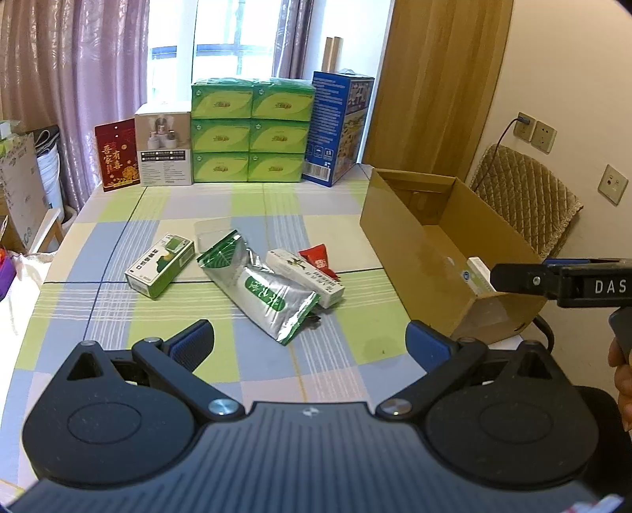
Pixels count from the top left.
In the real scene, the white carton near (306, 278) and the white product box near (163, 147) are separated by 44.4 cm, point to point.
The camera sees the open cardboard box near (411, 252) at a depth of 41.6 cm.
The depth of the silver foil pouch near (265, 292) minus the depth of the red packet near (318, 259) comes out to -8.6 cm.
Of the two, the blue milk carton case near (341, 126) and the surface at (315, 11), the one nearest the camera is the blue milk carton case near (341, 126).
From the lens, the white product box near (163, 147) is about 56.8 cm away.
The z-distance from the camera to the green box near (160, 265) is 39.8 cm.
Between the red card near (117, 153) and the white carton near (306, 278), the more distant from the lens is the red card.
